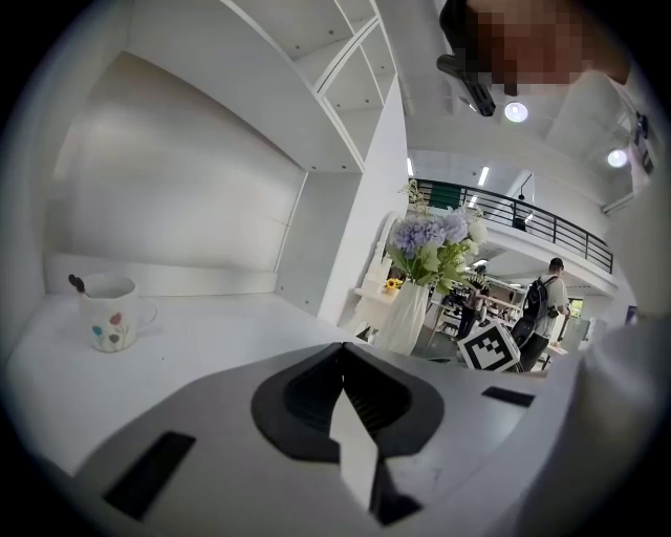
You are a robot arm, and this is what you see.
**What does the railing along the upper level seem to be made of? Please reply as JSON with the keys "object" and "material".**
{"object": "upper-level railing", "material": "metal"}

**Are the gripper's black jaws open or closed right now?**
The gripper looks closed, with its black jaws meeting at the tips.

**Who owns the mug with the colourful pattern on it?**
I can't tell from the photo who owns the mug.

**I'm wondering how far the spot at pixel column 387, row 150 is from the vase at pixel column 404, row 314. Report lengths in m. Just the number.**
1.325

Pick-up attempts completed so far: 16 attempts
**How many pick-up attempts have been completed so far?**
So far, 16 pick-up attempts have been completed.

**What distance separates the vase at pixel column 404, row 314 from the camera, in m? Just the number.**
0.281

